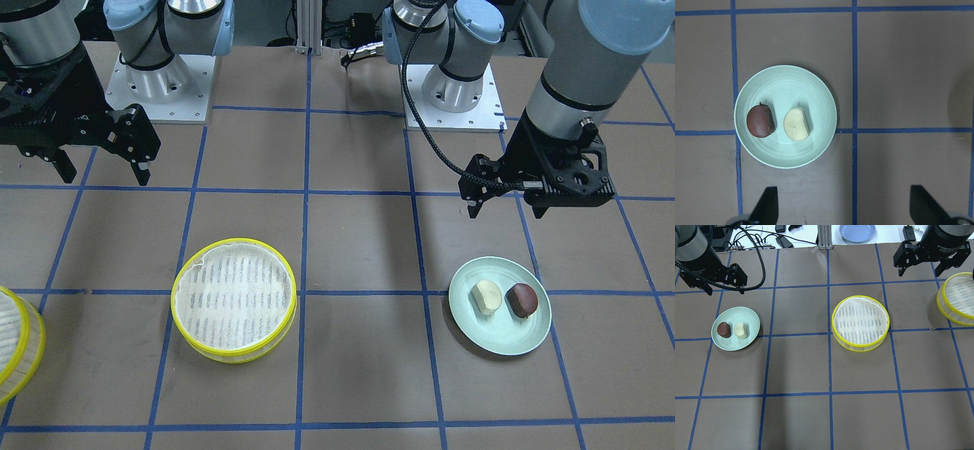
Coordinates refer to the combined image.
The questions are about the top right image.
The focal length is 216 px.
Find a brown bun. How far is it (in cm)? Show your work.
Position in the image: (760, 121)
Edges: (756, 105), (763, 138)
Apparent size = sqrt((763 - 756)^2 + (138 - 105)^2) = 34 px
True size ≈ 6.2 cm
Distance = focal length * true size / apparent size = 216 * 6.2 / 34 = 39.4 cm
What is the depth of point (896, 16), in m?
0.427
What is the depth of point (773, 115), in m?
0.442
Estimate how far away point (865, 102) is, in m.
0.439
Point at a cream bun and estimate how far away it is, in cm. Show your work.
Position in the image: (796, 123)
Edges: (791, 108), (799, 140)
Apparent size = sqrt((799 - 791)^2 + (140 - 108)^2) = 33 px
True size ≈ 6.1 cm
Distance = focal length * true size / apparent size = 216 * 6.1 / 33 = 39.9 cm
